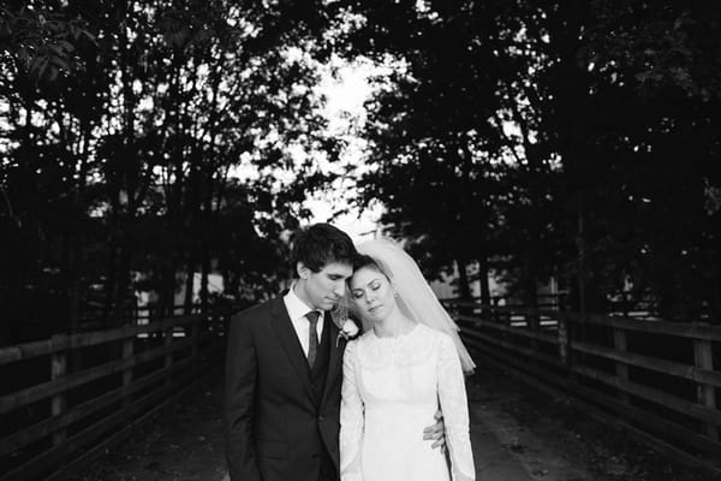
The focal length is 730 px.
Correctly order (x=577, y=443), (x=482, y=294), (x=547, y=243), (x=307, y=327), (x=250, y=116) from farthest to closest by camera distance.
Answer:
(x=482, y=294) → (x=250, y=116) → (x=547, y=243) → (x=577, y=443) → (x=307, y=327)

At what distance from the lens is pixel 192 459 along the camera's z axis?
7.45 metres

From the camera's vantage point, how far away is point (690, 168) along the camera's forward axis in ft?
23.3

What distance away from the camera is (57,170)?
28.8ft

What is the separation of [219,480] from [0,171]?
4.06 meters

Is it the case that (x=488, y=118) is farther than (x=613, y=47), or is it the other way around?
(x=488, y=118)

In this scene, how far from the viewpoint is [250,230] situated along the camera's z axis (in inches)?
941

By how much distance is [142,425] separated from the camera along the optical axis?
29.4 feet

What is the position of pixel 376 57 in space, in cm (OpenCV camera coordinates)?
(32, -361, 1432)

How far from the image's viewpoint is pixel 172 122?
14.7 metres

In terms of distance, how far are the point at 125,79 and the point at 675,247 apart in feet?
29.6

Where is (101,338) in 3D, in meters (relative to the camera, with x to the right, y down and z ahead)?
(-2.73, 1.03, 7.68)

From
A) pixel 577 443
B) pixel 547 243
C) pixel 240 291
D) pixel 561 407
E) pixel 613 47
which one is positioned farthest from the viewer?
pixel 240 291

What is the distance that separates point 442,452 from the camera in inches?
139

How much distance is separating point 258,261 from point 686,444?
19.1 metres

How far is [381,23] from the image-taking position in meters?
11.8

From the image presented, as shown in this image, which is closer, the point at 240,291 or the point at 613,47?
the point at 613,47

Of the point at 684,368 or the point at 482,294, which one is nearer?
the point at 684,368

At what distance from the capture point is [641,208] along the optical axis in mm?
7523

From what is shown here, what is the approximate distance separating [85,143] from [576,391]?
26.2ft

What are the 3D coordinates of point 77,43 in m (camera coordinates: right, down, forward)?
(-2.67, -1.85, 6.87)

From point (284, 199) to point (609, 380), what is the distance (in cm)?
1467

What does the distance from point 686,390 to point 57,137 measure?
10.0 m
